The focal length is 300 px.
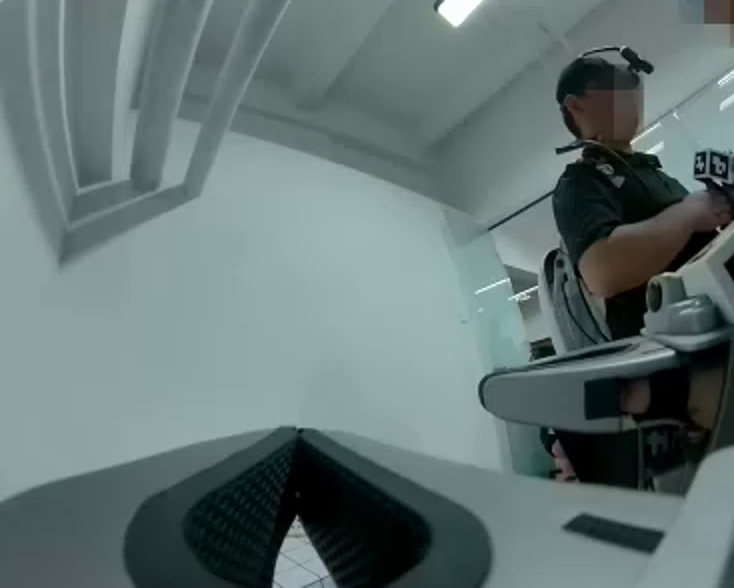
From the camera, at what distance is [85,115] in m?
0.611

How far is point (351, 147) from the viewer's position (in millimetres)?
2276

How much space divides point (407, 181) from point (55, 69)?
255.5 centimetres

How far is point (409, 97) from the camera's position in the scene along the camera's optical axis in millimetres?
2529

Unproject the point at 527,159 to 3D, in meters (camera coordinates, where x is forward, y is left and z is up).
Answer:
(2.592, -1.506, 1.208)

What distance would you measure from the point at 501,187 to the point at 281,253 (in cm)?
238.5

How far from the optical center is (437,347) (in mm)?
1835

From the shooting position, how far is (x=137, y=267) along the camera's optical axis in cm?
88.3

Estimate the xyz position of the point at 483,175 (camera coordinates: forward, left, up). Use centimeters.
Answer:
(290.4, -118.1, 116.2)

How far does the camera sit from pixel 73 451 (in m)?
0.576

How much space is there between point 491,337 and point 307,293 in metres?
1.586

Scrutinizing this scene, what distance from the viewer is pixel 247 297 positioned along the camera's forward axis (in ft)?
3.750

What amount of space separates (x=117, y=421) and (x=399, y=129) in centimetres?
318.8

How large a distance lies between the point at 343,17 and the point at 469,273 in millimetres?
2061

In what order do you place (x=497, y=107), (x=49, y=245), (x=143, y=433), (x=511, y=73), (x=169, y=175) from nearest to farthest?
(x=49, y=245), (x=143, y=433), (x=169, y=175), (x=511, y=73), (x=497, y=107)

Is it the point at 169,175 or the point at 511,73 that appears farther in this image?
the point at 511,73

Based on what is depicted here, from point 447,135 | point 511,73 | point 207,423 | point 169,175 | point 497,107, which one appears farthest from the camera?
point 447,135

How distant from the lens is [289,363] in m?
1.173

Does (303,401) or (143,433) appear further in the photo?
(303,401)

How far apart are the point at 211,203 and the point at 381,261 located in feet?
3.212

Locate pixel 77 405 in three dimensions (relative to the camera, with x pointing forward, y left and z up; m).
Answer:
(0.627, 0.866, -0.358)

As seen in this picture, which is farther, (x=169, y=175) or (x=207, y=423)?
(x=169, y=175)

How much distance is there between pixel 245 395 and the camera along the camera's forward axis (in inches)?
39.82
